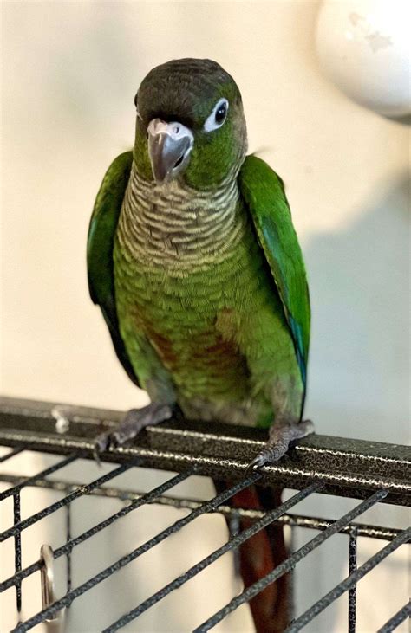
Prompt: Tell me how far into the scene the metal hook near (x=48, y=580) sits, measured from the camera. Tell me briefly.
Response: The camera sees the metal hook near (x=48, y=580) at a depth of 35.5 cm.

